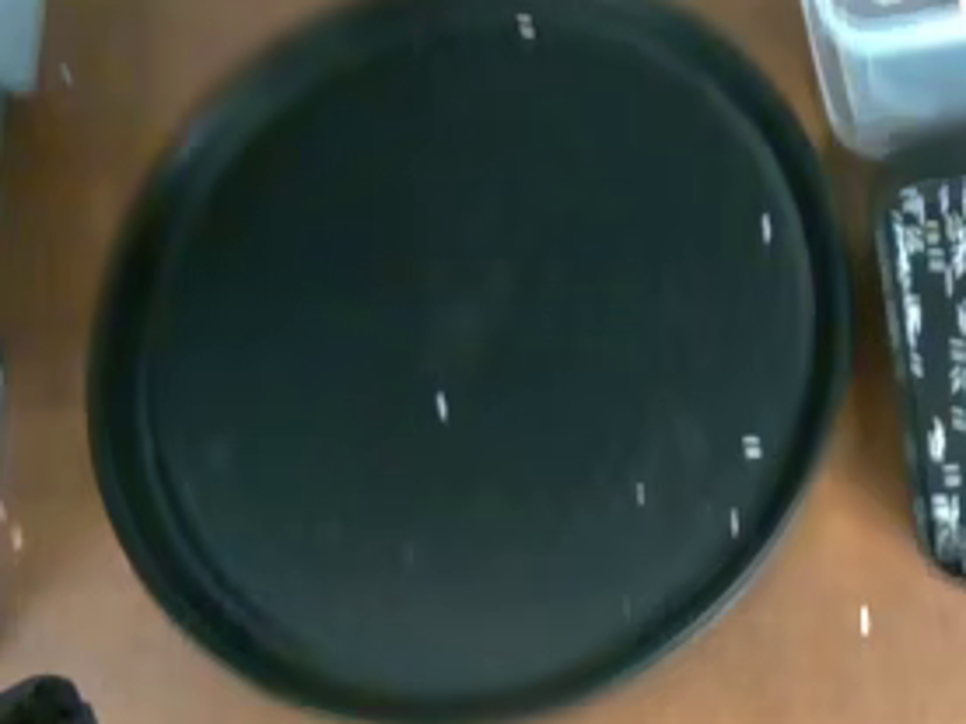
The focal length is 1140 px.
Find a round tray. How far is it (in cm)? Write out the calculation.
Position in the image: (470, 334)
Opposite edges: (242, 673), (696, 25)
Size in the image = √((696 - 242)² + (673 - 25)²) = 791 px
Actual size ≈ 35.7 cm
Distance = focal length × actual size / size in the image = 1140 × 35.7 / 791 = 51.5 cm
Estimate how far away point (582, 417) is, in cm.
50.5
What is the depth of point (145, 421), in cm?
55.3
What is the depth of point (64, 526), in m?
0.55
